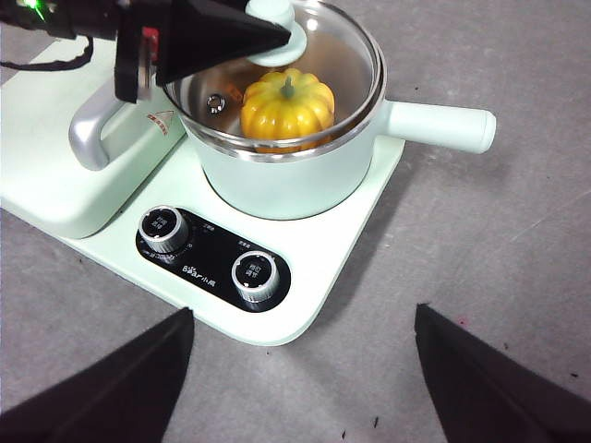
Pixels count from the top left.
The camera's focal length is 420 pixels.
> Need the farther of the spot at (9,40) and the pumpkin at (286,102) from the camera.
spot at (9,40)
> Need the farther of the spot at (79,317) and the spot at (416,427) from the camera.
spot at (79,317)
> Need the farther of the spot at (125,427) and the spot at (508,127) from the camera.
spot at (508,127)
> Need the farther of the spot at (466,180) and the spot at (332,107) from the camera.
spot at (466,180)
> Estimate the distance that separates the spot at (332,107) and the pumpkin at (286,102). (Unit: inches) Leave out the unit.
1.5
